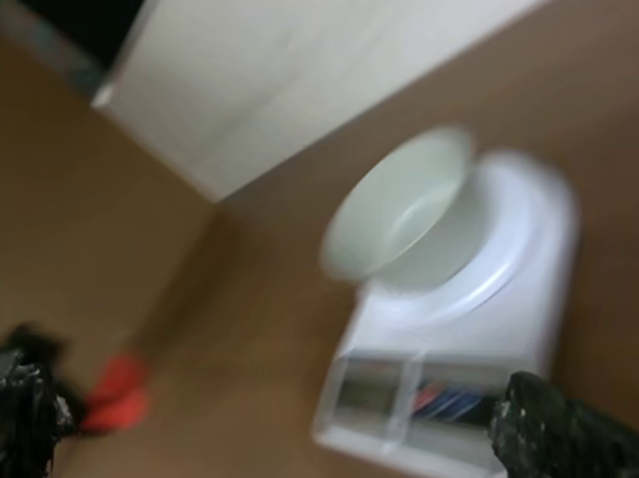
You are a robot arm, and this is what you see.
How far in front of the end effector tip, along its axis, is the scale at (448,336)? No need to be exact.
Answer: 155 millimeters
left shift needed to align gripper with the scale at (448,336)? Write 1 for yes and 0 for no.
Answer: 0
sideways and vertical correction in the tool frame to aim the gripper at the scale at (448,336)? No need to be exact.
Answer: 99 millimeters to the right, 109 millimeters down
